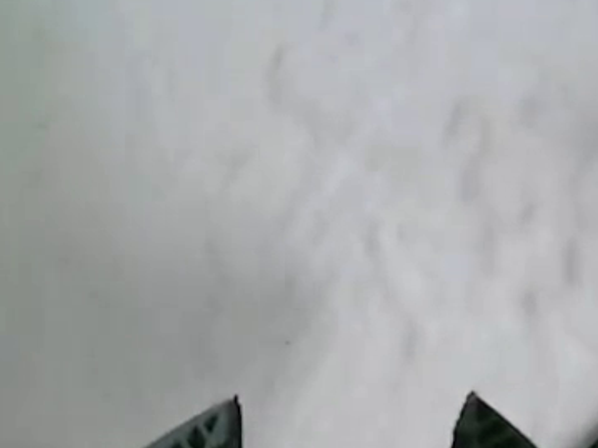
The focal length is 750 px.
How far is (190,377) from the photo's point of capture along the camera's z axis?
17.5 cm

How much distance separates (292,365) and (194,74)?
0.259 ft

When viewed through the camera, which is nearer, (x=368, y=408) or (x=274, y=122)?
(x=368, y=408)

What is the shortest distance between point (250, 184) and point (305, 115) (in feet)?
0.073

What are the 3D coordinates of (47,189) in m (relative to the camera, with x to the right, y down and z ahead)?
(-0.063, -0.009, 0.190)

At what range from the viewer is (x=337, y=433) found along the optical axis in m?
0.170

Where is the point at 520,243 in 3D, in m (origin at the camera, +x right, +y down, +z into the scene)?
(0.053, 0.005, 0.180)

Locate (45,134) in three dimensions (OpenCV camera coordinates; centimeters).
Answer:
(-6.5, -2.3, 19.4)

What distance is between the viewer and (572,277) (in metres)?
0.177

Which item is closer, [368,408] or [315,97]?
[368,408]

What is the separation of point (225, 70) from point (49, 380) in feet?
0.291

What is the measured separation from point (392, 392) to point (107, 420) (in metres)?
0.067

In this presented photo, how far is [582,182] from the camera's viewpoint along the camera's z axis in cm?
18.3

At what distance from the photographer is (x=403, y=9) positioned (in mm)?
197

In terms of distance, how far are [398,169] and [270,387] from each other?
0.202 feet

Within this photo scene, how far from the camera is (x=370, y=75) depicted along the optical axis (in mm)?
193

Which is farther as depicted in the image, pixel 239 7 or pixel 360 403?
pixel 239 7

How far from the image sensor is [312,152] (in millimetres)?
189

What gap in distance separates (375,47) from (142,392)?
10.3 cm

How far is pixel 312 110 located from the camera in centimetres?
19.2

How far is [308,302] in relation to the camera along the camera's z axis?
0.179m
